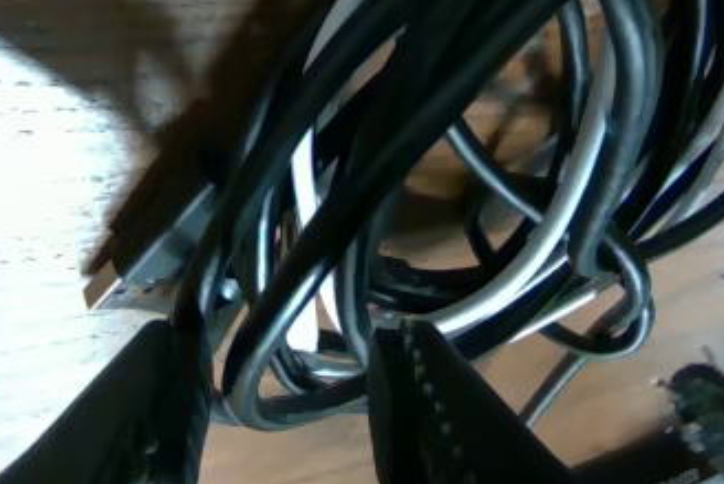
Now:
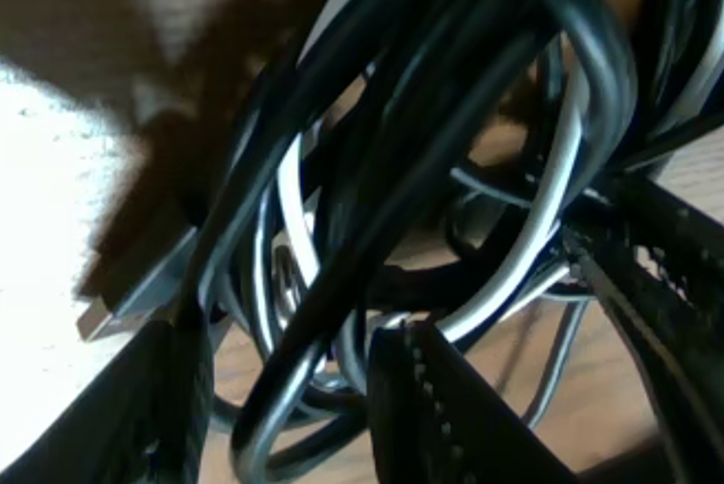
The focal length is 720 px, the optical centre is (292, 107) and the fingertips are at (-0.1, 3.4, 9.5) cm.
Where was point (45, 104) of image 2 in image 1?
[58, 93]
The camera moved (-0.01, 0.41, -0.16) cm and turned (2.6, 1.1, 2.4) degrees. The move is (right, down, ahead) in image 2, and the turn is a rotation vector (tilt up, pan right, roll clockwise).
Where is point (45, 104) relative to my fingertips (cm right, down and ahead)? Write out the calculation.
Same point in image 1: (58, 93)
Lens distortion: small
With the camera's turn undone = (58, 93) rotated by (-2.6, -1.1, -2.4) degrees = (43, 136)
Parallax in y = 136 - 104 = 32 px
Pixels from centre = 136 - 107 = 29 px
Depth = (focal length × move down - pixels from centre × move ahead) / parallax = (720 × 0.41 - 29 × (-0.16)) / 32 = (295.2 - (-4.64)) / 32 = 299.84 / 32 = 9.4 cm
Right of the camera = (x - centre x) × depth / focal length = (45 - 292) × 9.4 / 720 = -3.2 cm
Down from the camera = (y - centre y) × depth / focal length = (104 - 107) × 9.4 / 720 = 0.0 cm
Offset = (right, down, depth) - fingertips = (-3.2, 0.0, 9.4) - (-0.1, 3.4, 9.5) = (-3.1, -3.4, -0.1) cm
Is that point where the fingertips would close? no
